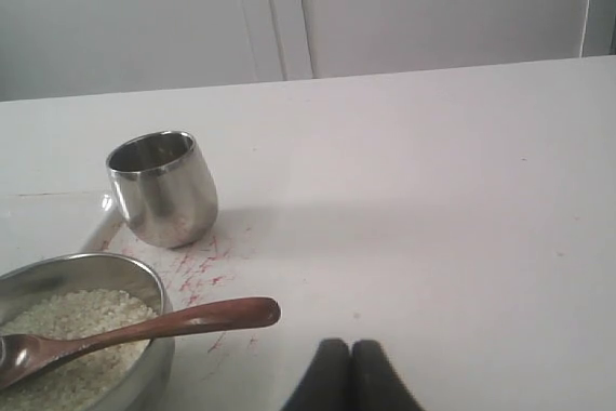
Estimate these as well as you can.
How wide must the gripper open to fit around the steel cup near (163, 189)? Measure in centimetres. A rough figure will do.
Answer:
~8 centimetres
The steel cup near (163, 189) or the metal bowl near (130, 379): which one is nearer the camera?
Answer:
The metal bowl
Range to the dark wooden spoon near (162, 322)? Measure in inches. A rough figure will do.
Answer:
~10 inches
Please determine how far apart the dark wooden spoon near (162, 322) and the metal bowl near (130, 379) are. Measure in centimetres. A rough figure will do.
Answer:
~3 centimetres
